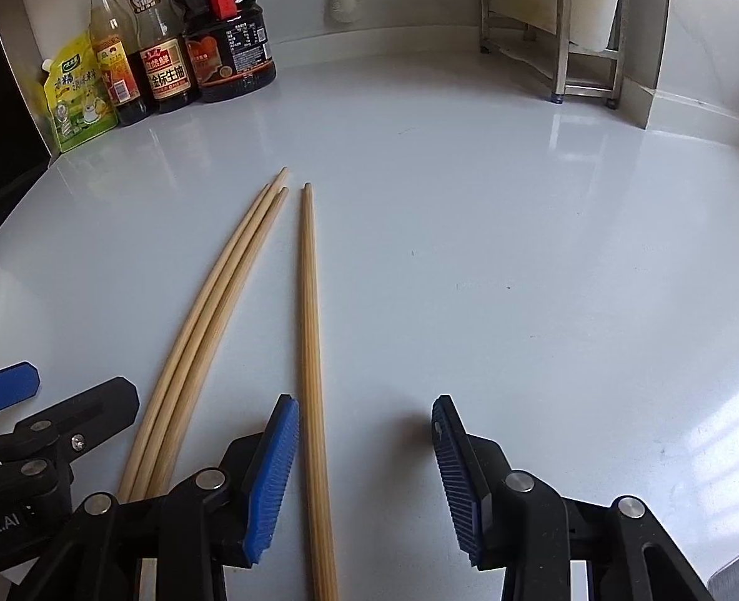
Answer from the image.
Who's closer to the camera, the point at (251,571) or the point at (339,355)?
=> the point at (251,571)
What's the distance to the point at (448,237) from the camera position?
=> 7.4 in
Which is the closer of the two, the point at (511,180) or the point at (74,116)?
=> the point at (511,180)
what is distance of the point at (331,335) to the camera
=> 6.1 in
